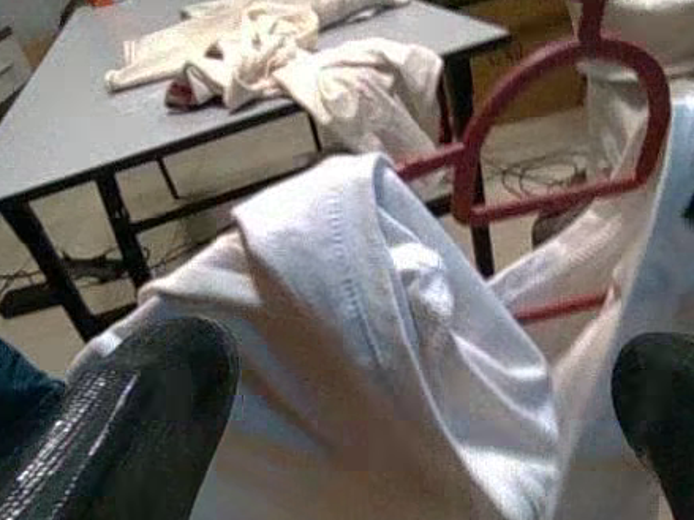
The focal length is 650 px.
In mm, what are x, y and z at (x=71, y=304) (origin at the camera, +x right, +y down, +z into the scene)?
(-366, 60, 866)

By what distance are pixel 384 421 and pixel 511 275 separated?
0.354 feet

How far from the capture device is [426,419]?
0.199 metres

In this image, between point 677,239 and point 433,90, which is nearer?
point 677,239

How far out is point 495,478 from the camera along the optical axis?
210 millimetres

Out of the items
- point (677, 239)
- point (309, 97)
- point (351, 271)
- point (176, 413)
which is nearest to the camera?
point (176, 413)

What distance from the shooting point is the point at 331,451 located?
22.1 centimetres

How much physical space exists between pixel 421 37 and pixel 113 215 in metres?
0.490

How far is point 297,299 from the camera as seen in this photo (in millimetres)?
192

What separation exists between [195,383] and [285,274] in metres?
0.106

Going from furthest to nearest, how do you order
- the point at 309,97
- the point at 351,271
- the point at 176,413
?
the point at 309,97, the point at 351,271, the point at 176,413

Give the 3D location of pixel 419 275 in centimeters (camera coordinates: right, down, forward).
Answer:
(2.3, 0.5, 20.0)

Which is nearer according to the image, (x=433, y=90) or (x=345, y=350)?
(x=345, y=350)

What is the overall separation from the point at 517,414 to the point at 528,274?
81mm

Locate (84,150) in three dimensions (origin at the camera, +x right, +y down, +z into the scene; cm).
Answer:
(-32.1, -13.2, 80.4)

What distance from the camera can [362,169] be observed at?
20.5cm

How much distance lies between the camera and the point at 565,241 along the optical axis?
279 millimetres

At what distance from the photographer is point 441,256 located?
0.212m

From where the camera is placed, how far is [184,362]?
8.3cm

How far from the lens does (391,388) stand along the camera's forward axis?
19.6cm

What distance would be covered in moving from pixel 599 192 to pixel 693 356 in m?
0.192

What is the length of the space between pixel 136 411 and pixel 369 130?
0.741 m

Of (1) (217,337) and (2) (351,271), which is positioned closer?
(1) (217,337)
